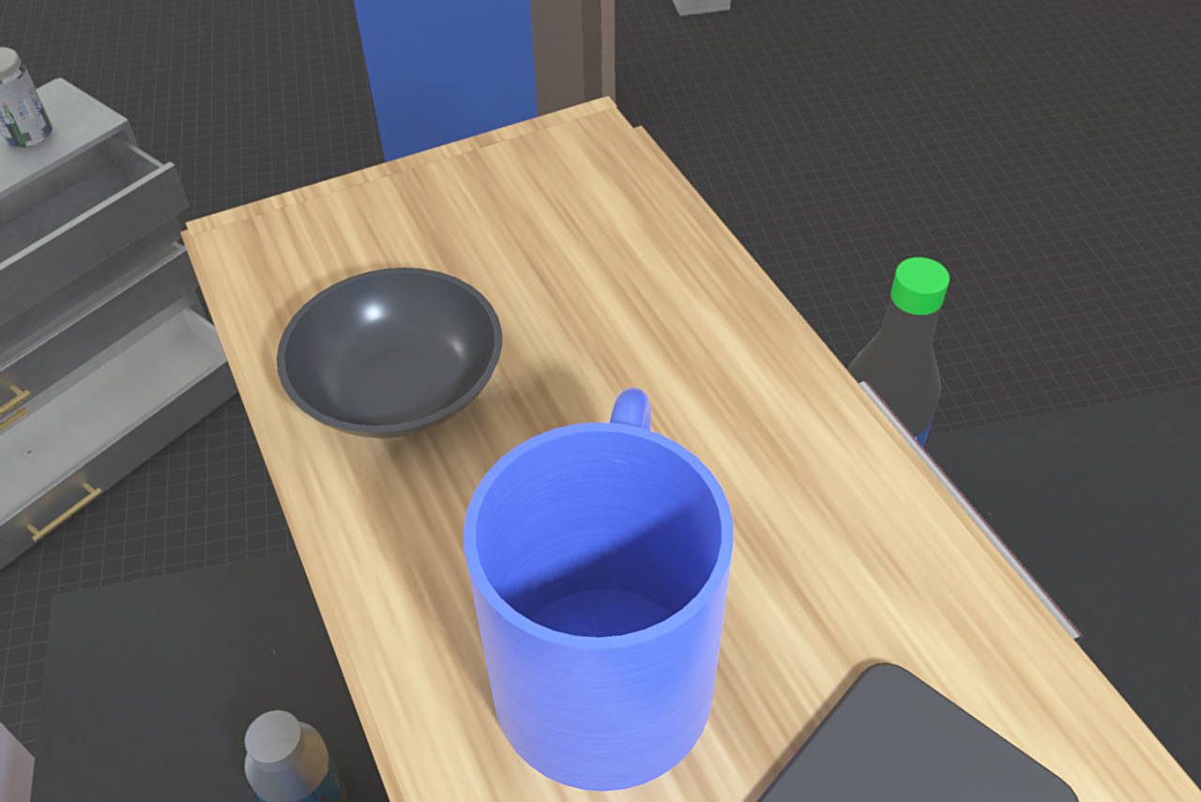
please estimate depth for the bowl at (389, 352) 44.6 cm
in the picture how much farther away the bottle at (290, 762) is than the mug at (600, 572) 25.7 cm
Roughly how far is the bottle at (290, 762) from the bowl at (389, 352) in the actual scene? 29.4 cm
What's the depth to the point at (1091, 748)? 34.3 cm
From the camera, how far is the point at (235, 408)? 214.0 cm
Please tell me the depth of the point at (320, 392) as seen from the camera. 42.7 cm
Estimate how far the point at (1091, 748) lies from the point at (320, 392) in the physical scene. 28.6 cm
